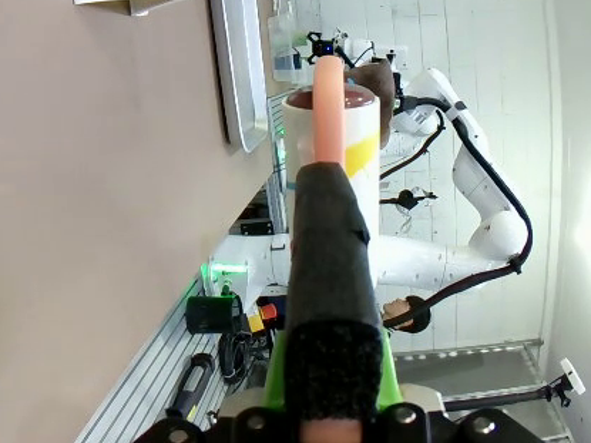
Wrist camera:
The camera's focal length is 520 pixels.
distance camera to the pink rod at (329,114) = 7 inches
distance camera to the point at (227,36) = 31 inches
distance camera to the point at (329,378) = 4 inches
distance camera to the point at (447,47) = 137 inches
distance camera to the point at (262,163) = 45 inches
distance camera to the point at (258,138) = 41 inches
